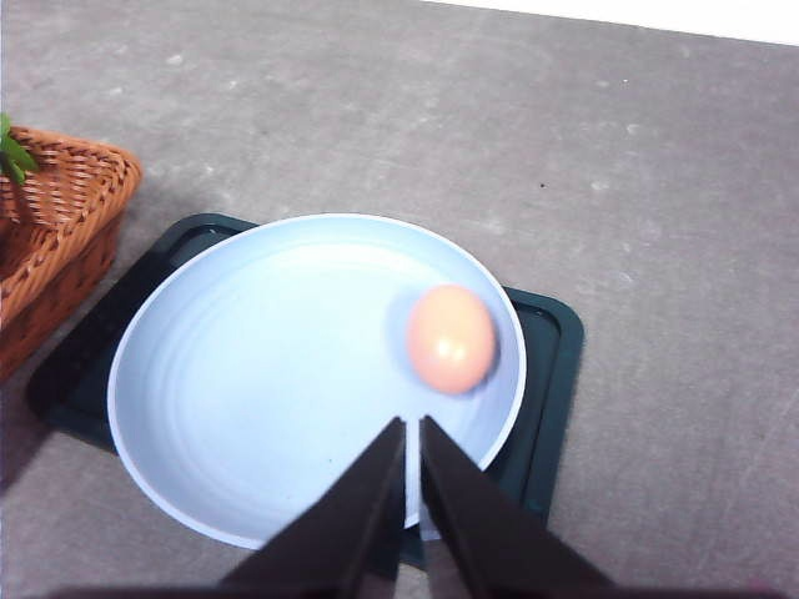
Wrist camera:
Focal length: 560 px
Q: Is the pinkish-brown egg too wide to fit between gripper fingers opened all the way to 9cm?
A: No.
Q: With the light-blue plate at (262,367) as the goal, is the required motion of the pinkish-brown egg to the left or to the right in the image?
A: Left.
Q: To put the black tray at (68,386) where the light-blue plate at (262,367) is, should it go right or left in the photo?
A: Right.
